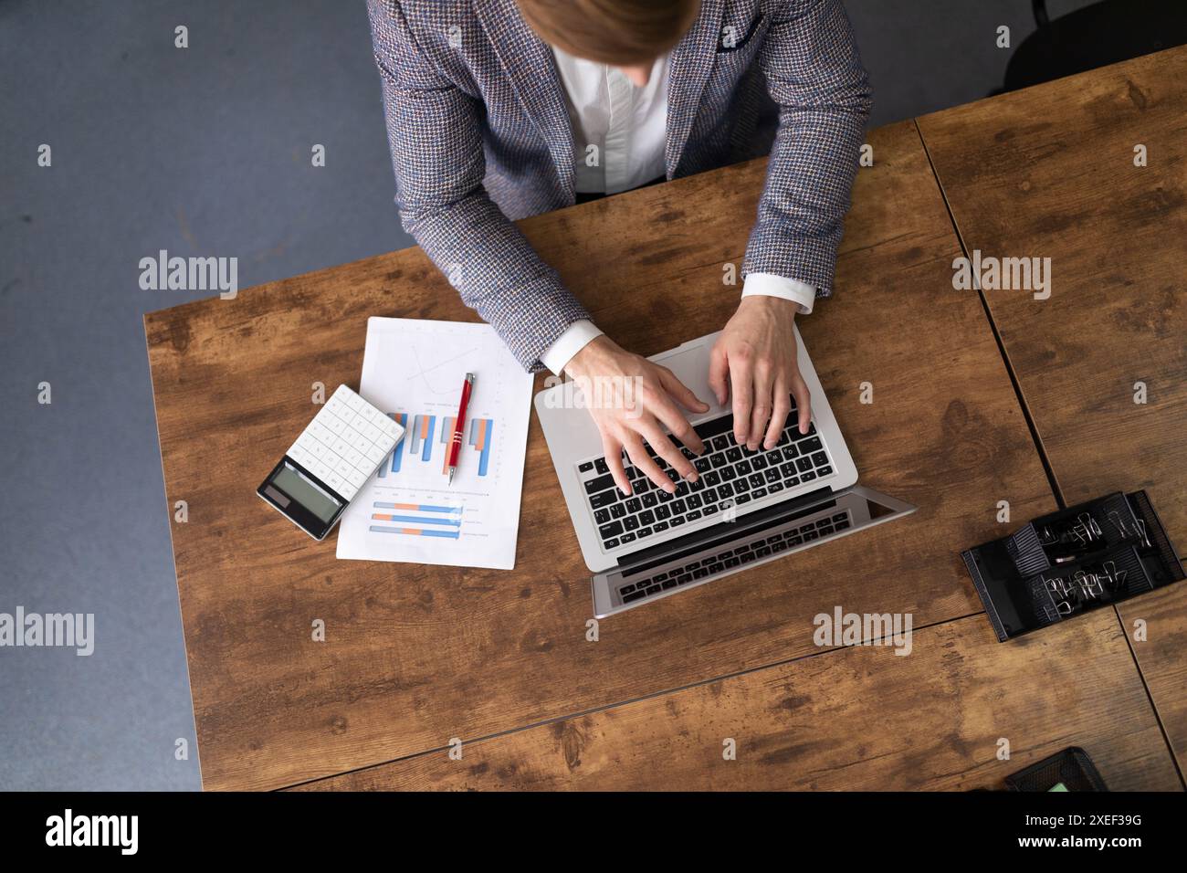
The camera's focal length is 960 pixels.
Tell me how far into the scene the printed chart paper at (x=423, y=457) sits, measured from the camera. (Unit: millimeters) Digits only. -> 1153
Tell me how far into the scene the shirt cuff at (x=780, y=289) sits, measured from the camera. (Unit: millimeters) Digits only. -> 1110
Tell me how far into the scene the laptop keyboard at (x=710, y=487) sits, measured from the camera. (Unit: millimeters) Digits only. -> 1097
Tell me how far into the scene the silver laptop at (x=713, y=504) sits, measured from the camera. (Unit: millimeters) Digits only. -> 1093
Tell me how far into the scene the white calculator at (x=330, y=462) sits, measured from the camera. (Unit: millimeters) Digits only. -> 1138
